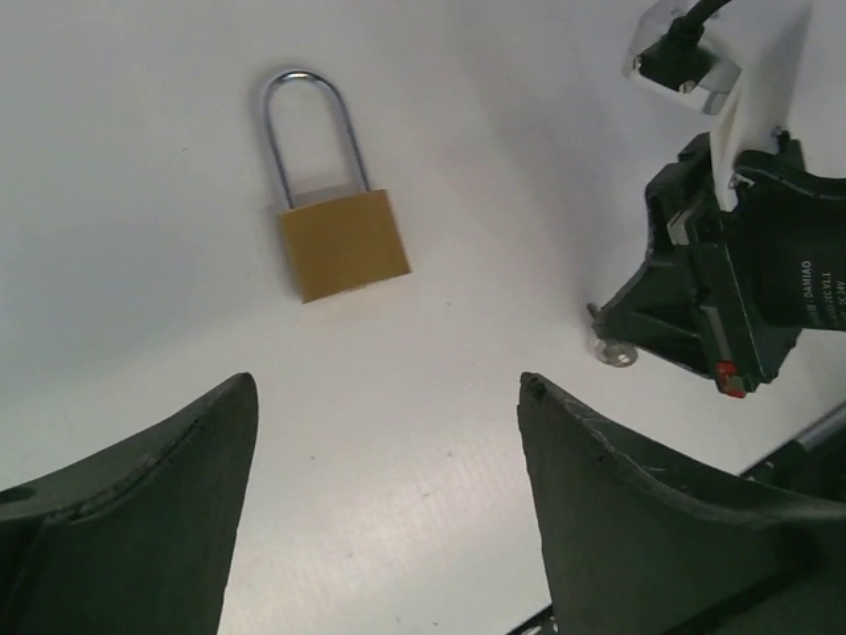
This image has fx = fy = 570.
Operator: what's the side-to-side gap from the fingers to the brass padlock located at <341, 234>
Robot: left: 2.3 cm
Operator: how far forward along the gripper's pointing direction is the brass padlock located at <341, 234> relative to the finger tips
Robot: about 12.6 cm
